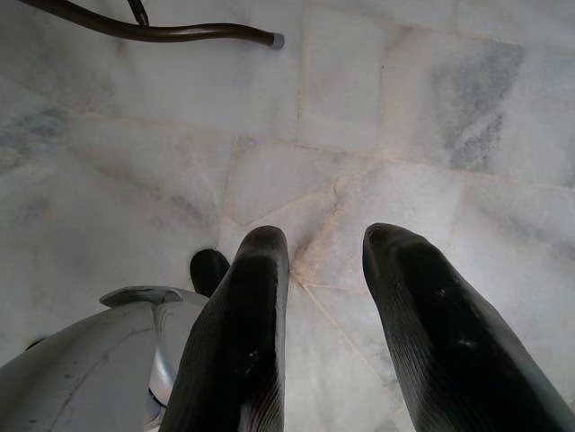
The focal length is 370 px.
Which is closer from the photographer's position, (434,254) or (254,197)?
(434,254)

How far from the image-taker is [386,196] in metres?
0.658

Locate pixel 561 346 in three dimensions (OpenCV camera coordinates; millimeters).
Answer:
(498, 245, 651)

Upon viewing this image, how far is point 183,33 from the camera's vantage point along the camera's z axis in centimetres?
54.6

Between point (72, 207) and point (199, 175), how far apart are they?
0.779 feet

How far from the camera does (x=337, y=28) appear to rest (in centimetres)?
67.8

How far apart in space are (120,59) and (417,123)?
1.857 feet

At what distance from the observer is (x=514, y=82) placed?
0.678 meters

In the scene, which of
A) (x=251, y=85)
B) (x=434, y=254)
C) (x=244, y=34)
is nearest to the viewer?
(x=434, y=254)

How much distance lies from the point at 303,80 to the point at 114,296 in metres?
0.517

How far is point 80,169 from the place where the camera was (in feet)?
2.151

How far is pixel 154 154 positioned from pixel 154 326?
48.0 centimetres

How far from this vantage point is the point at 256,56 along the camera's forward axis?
0.672 m

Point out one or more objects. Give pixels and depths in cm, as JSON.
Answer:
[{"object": "dark table leg", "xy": [154, 31], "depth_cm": 52.8}]

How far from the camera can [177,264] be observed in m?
0.644

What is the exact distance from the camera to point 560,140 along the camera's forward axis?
672 mm

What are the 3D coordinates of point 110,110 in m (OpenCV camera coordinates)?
(-0.327, -0.187, 0.664)

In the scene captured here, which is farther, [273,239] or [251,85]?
[251,85]
